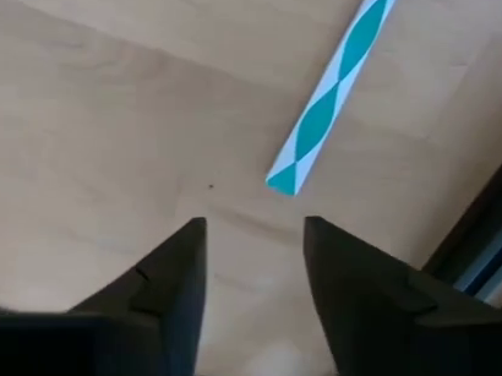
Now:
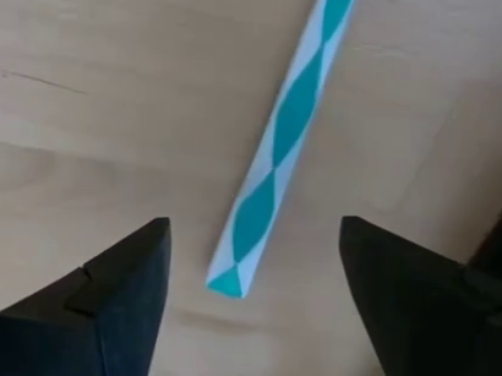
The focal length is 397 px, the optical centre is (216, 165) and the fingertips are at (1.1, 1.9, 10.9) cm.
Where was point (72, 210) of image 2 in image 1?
[173, 107]
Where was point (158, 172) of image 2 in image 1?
[246, 80]
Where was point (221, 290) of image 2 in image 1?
[277, 187]
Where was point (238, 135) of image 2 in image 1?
[312, 55]
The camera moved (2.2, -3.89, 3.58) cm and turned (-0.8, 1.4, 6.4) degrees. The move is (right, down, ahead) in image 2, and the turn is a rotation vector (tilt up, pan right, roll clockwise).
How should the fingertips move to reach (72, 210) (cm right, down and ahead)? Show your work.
In image 1: (173, 107)
Lens distortion: small
With the camera's turn undone = (173, 107) rotated by (0.8, -1.4, -6.4) degrees = (157, 107)
Parallax in y = 107 - 210 = -103 px
Pixels from centre = 107 - 165 = -58 px
Depth = (focal length * move down - pixels from centre * move ahead) / parallax = (397 * (-3.89) - (-58) * 3.58) / (-103) = (-1544.33 - (-207.64)) / (-103) = -1336.69 / (-103) = 13.0 cm
Right of the camera = (x - centre x) * depth / focal length = (72 - 216) * 13.0 / 397 = -4.7 cm
Down from the camera = (y - centre y) * depth / focal length = (210 - 165) * 13.0 / 397 = 1.5 cm
From the fingertips = (right, down, depth) - fingertips = (-4.7, 1.5, 13.0) - (1.1, 1.9, 10.9) = (-5.8, -0.4, 2.1) cm
Between the fingers? no
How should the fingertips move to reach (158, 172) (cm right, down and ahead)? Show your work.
In image 1: (246, 80)
Lens distortion: small
With the camera's turn undone = (246, 80) rotated by (0.8, -1.4, -6.4) degrees = (226, 72)
Parallax in y = 72 - 172 = -100 px
Pixels from centre = 72 - 165 = -93 px
Depth = (focal length * move down - pixels from centre * move ahead) / parallax = (397 * (-3.89) - (-93) * 3.58) / (-100) = (-1544.33 - (-332.94)) / (-100) = -1211.39 / (-100) = 12.1 cm
Right of the camera = (x - centre x) * depth / focal length = (158 - 216) * 12.1 / 397 = -1.8 cm
Down from the camera = (y - centre y) * depth / focal length = (172 - 165) * 12.1 / 397 = 0.2 cm
From the fingertips = (right, down, depth) - fingertips = (-1.8, 0.2, 12.1) - (1.1, 1.9, 10.9) = (-2.9, -1.7, 1.2) cm
Between the fingers? no
